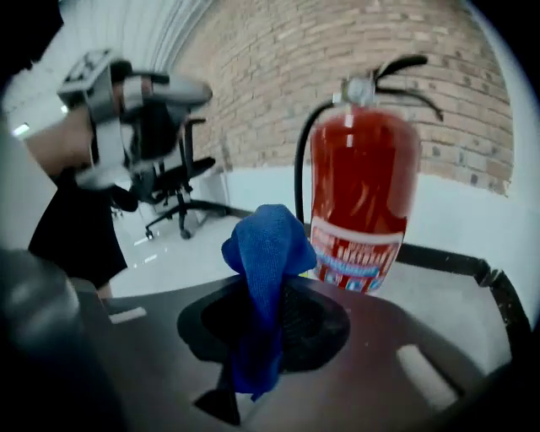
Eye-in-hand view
The single blue cloth at (266, 249) appears at a camera distance of 90 millimetres.
The direct distance between the single blue cloth at (266, 249) and the spot at pixel (261, 306) works out to 43 millimetres.
As for the spot at pixel (220, 97) and the spot at pixel (261, 306), the farther away is the spot at pixel (220, 97).
The spot at pixel (195, 153) lies at roughly 1209 millimetres from the camera.
The estimated distance from the spot at pixel (229, 257) to the spot at pixel (241, 236) is 25 millimetres.
